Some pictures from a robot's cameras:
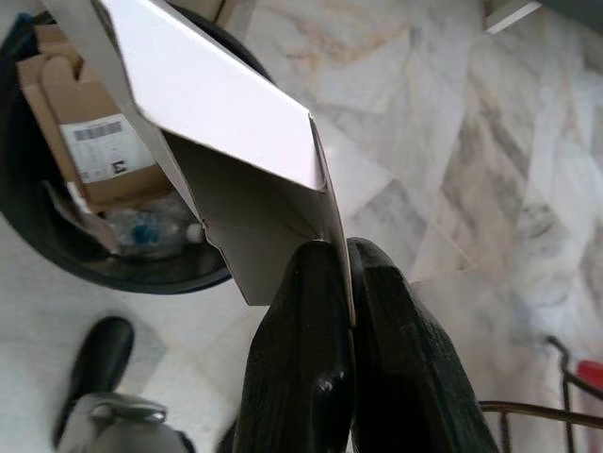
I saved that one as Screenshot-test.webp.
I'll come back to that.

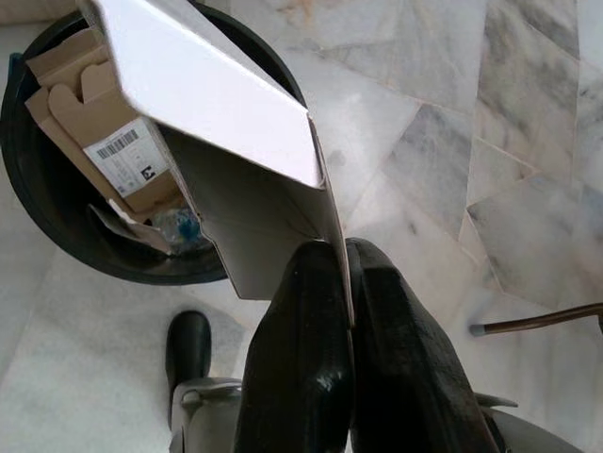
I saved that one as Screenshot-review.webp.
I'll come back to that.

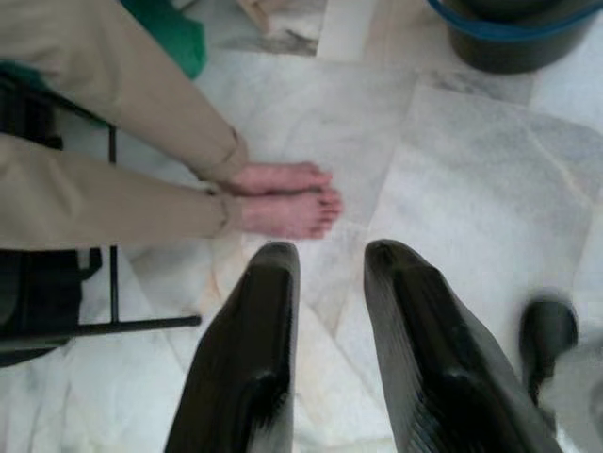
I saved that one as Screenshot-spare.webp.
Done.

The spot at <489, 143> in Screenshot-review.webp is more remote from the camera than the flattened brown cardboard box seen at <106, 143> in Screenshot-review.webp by 0.435 meters.
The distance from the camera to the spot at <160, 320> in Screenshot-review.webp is 0.611 meters.
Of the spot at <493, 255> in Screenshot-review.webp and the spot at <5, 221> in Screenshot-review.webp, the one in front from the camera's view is the spot at <5, 221> in Screenshot-review.webp.
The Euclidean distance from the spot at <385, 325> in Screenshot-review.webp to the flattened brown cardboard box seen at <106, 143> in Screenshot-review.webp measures 0.443 meters.
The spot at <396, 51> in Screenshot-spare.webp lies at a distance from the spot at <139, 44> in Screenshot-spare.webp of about 0.507 meters.
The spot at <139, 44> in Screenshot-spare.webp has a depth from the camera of 0.475 meters.
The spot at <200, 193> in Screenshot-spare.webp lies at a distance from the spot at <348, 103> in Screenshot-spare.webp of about 0.356 meters.
